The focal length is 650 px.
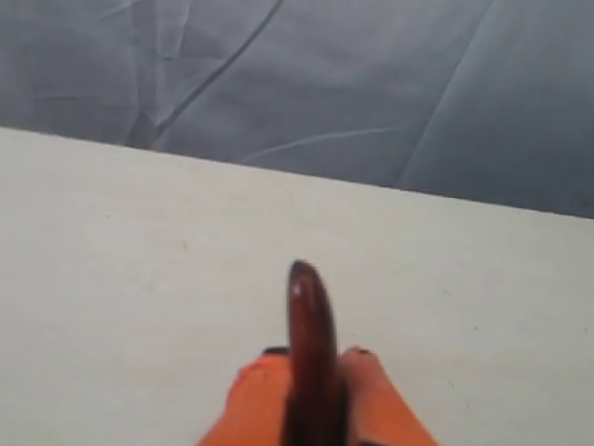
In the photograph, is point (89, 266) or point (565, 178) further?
point (565, 178)

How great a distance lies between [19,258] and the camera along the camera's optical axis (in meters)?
0.35

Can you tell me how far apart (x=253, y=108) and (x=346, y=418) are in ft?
1.69

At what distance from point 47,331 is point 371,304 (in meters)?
0.19

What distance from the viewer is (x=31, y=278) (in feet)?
1.11

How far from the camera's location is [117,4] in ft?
1.67

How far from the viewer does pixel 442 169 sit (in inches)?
25.93

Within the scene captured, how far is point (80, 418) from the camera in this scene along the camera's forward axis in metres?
0.29

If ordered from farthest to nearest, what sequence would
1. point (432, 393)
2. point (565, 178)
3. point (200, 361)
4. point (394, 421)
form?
point (565, 178), point (432, 393), point (200, 361), point (394, 421)

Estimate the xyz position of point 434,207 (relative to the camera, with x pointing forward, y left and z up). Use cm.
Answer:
(51.0, -10.8, 1.2)

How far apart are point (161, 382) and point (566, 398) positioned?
0.814ft

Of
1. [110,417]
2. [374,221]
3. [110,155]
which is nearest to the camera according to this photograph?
[110,417]

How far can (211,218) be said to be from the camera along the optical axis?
0.42 m

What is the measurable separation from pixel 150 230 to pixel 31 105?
0.23 metres

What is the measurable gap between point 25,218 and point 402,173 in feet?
1.28

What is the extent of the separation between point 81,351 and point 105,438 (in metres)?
0.05

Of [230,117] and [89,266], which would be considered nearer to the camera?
[89,266]

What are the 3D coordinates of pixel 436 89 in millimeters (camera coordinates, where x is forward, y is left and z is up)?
(593, -128, 122)

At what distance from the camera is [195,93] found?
0.57 m

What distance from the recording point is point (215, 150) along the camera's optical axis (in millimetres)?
611

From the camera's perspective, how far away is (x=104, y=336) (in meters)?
0.33

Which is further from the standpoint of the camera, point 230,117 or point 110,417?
point 230,117

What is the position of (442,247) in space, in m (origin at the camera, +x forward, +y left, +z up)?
(0.476, -0.106, -0.018)
